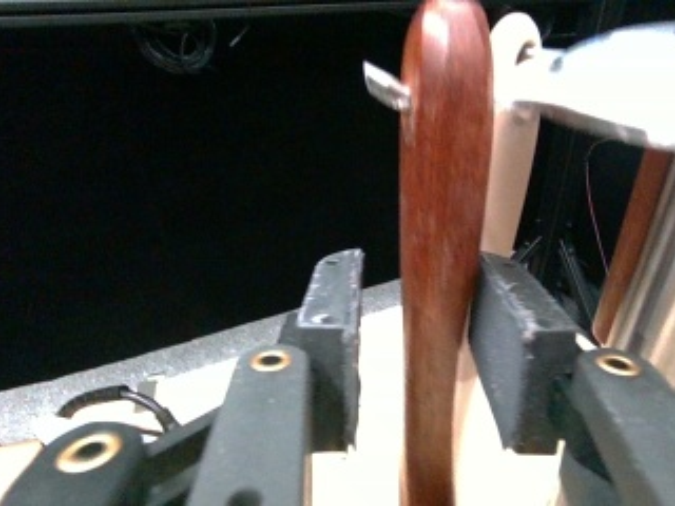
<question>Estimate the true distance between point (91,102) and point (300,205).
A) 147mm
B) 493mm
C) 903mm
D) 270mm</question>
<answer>B</answer>
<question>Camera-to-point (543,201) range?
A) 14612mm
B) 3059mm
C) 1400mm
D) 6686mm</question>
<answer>C</answer>
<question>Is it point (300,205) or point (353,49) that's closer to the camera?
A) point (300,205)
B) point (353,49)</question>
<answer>B</answer>
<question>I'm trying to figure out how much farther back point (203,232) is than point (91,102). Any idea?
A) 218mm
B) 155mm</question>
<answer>A</answer>
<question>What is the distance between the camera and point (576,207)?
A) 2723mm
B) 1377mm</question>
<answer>B</answer>
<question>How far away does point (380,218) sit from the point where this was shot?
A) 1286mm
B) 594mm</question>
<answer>A</answer>
